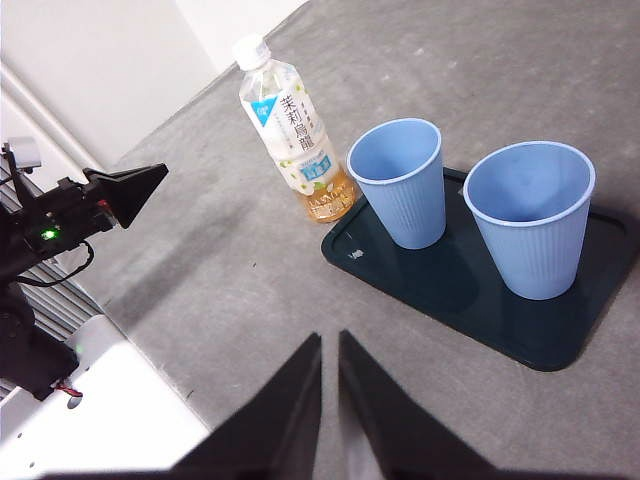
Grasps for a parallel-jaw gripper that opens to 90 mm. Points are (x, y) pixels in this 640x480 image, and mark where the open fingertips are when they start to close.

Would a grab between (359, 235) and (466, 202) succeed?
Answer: No

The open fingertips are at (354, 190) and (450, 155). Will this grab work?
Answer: Yes

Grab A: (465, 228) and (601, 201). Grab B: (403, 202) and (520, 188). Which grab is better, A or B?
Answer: A

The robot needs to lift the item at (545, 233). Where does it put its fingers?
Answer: [[463, 214], [600, 200]]

